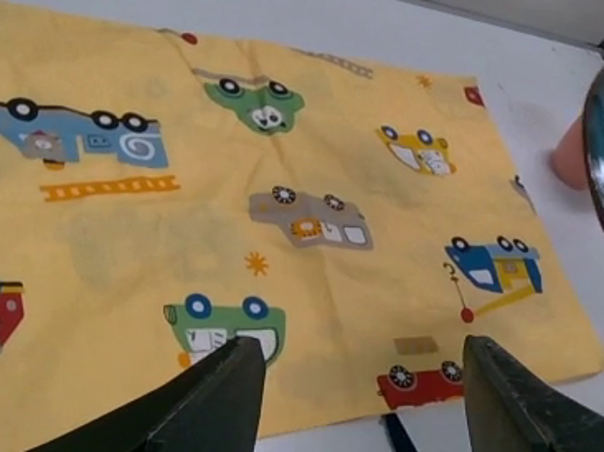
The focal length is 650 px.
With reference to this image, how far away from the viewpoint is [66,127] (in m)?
0.49

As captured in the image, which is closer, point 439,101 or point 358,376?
point 358,376

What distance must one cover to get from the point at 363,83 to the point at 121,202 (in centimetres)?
29.3

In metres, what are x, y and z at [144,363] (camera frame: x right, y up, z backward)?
(-0.097, -0.086, -0.410)

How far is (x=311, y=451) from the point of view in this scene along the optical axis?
1.378ft

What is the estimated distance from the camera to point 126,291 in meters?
0.43

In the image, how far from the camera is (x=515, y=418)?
88 millimetres

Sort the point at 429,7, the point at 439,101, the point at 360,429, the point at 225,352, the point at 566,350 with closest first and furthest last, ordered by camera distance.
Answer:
the point at 225,352, the point at 360,429, the point at 566,350, the point at 439,101, the point at 429,7

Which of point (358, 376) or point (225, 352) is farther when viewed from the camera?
point (358, 376)

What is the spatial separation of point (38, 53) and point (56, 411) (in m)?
0.28

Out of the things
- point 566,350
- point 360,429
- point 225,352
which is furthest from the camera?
point 566,350

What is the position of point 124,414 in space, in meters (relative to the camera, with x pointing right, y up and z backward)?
(-0.026, -0.028, -0.098)

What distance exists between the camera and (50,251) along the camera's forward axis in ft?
1.41

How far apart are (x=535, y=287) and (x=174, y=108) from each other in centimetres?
36.0

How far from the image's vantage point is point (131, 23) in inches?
22.54

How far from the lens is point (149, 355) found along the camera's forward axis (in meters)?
0.41

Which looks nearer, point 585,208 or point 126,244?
point 126,244

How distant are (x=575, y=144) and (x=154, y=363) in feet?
1.67

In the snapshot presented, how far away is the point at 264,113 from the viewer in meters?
0.57

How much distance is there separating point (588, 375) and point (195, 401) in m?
0.55

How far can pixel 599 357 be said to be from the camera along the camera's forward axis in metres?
0.57

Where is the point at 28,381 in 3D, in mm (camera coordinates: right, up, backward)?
(-153, -89, -380)

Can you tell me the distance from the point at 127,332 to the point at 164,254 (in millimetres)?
64
